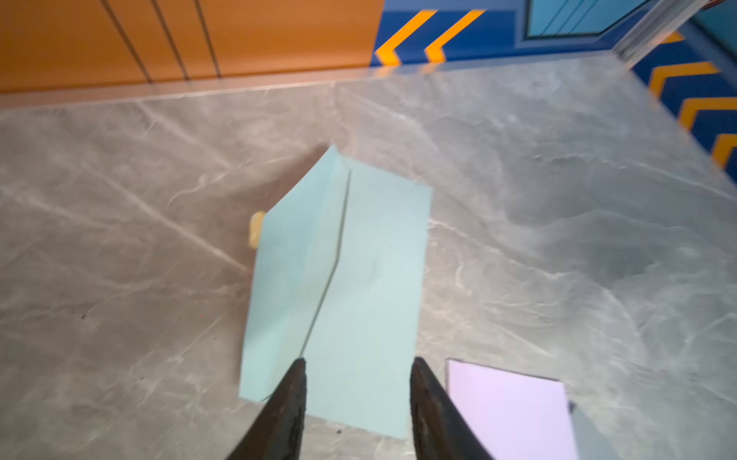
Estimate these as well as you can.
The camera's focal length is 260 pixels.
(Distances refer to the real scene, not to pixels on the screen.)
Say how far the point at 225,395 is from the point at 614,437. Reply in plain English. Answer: Around 326 mm.
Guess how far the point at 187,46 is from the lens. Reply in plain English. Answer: It's about 278 mm away.
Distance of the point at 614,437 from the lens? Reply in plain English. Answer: About 225 mm.
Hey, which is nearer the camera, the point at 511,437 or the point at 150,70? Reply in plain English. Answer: Should be the point at 511,437.
